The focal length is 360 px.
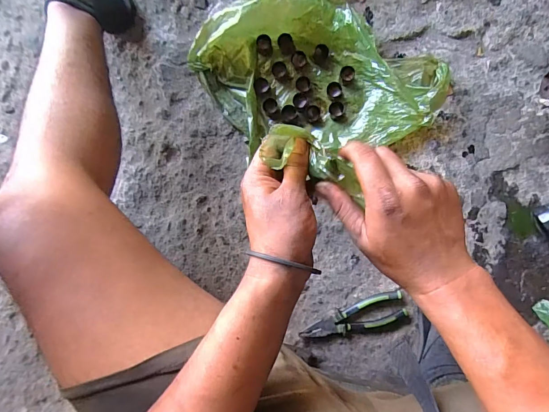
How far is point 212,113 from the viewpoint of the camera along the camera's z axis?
669 millimetres

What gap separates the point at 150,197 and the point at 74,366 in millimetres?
375

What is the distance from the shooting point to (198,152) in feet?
2.21

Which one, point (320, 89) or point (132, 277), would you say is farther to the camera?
point (320, 89)

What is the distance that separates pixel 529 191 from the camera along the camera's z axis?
608 mm

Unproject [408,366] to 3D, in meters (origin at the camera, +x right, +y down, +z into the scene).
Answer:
(0.229, 0.274, 0.593)

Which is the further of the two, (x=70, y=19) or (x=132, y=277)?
(x=70, y=19)

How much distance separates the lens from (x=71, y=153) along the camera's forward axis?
0.45 metres

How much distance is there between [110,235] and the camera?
0.40 metres

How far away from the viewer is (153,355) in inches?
13.90

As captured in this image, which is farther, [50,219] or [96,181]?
[96,181]

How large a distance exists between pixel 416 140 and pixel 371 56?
0.555 ft

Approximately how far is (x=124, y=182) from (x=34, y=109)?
8.39 inches

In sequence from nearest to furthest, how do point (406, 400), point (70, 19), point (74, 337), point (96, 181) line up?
point (74, 337) < point (406, 400) < point (96, 181) < point (70, 19)

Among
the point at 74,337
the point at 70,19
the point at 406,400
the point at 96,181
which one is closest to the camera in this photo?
the point at 74,337

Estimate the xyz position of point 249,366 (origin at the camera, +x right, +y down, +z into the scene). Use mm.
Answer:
(-19, 127, 285)

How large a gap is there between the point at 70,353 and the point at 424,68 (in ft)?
2.15

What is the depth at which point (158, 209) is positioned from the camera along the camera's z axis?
680 millimetres

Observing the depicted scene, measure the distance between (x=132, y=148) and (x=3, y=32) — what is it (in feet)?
1.09

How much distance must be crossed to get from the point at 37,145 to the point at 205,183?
10.76 inches

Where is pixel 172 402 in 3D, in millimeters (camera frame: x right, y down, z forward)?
(-79, 153, 285)

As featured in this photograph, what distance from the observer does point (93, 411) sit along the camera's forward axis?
1.155ft

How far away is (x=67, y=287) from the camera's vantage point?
14.00 inches
